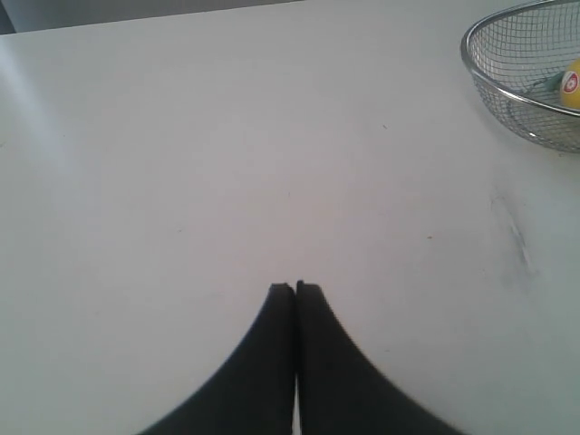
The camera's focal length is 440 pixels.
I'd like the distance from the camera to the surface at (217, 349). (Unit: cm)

25

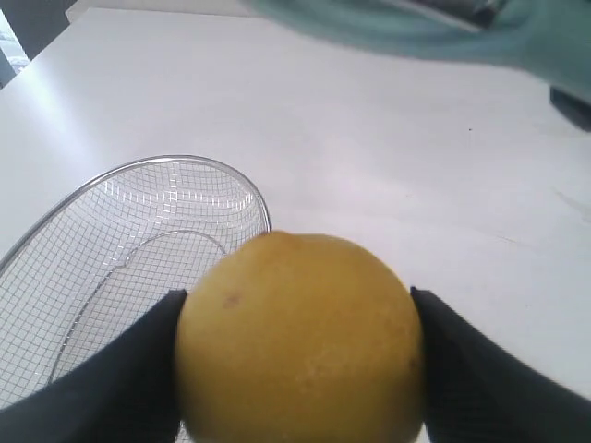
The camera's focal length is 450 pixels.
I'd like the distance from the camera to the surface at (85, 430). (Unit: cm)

6

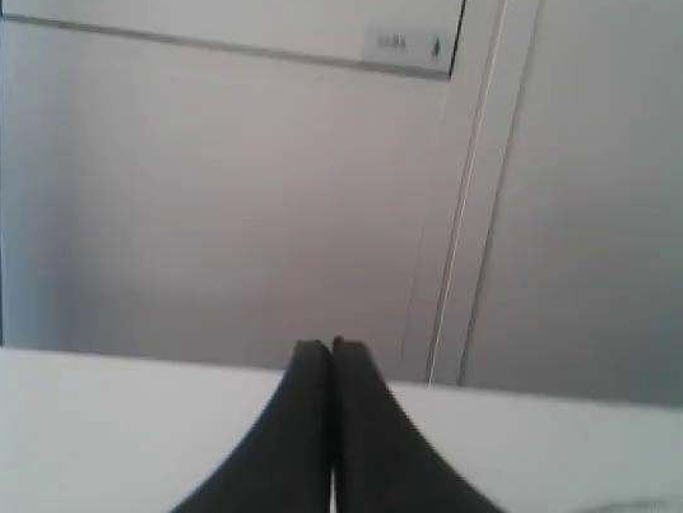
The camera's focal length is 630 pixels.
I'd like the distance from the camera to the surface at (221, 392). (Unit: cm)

73

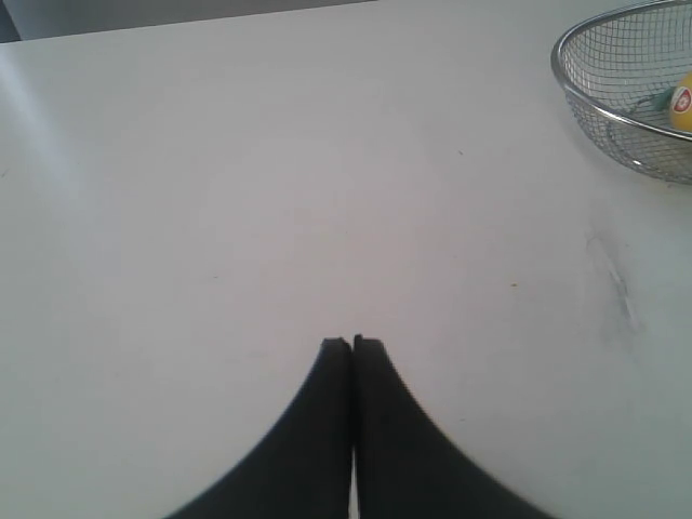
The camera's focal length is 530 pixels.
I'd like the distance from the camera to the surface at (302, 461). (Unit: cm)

7

